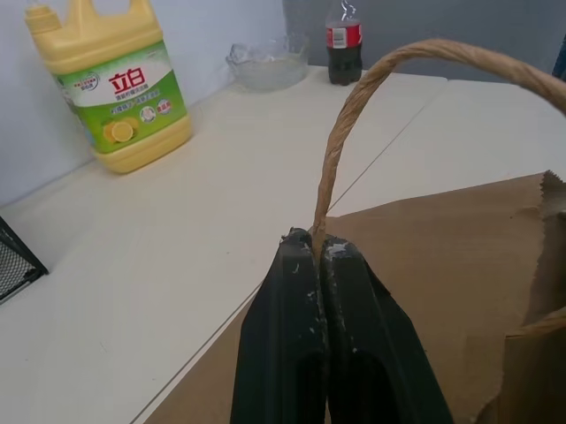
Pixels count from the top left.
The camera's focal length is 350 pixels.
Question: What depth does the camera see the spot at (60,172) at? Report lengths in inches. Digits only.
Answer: 21.0

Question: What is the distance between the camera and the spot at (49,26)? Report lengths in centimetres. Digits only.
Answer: 38.9

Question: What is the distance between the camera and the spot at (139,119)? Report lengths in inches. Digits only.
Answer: 18.7

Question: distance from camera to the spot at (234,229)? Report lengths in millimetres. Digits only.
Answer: 371

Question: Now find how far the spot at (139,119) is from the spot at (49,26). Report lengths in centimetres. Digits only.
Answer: 13.7

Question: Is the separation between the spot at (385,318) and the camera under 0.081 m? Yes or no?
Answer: Yes

